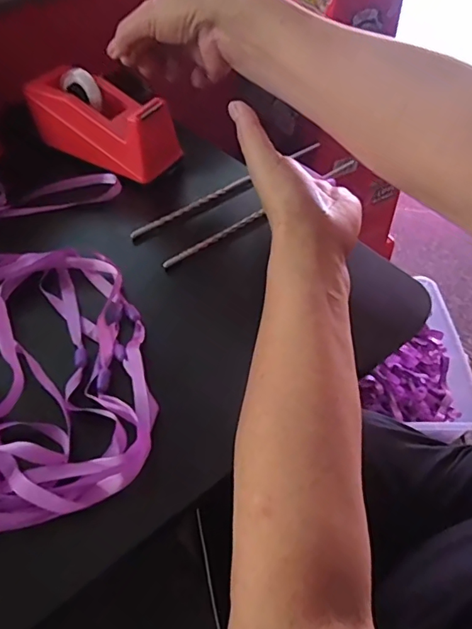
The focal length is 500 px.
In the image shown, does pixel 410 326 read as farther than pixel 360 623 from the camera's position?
Yes

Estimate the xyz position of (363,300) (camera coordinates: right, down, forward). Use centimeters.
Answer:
(10.1, -1.1, 39.6)

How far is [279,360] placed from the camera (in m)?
0.282

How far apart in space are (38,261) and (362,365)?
267mm

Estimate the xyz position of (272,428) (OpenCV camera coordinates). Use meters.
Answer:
(0.019, 0.059, 0.258)

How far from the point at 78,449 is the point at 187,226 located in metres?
0.277

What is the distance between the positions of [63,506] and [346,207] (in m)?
0.271

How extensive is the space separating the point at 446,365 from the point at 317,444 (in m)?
0.617

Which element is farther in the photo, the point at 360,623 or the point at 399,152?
the point at 399,152

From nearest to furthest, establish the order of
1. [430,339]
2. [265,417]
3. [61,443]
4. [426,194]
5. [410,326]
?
1. [265,417]
2. [61,443]
3. [426,194]
4. [410,326]
5. [430,339]

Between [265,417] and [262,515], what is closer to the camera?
[262,515]

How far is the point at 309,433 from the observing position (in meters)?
0.255

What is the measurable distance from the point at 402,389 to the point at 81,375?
53.9 centimetres

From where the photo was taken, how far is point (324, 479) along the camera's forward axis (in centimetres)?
24.1

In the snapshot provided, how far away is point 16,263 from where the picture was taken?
0.409m

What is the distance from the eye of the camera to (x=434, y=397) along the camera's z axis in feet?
2.543

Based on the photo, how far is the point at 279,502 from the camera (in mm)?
231

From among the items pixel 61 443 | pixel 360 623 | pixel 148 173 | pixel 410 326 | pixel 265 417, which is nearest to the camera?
pixel 360 623

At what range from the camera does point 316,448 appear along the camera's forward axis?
251 millimetres

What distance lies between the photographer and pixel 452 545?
40.8 centimetres

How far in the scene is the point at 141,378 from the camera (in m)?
0.328

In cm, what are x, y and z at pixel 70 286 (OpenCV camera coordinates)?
(-13.3, -2.2, 40.1)

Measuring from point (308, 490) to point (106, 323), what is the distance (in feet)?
0.661
